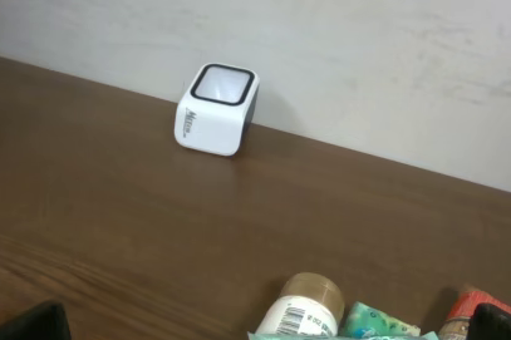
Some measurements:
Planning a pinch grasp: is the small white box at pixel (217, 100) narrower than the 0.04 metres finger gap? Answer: no
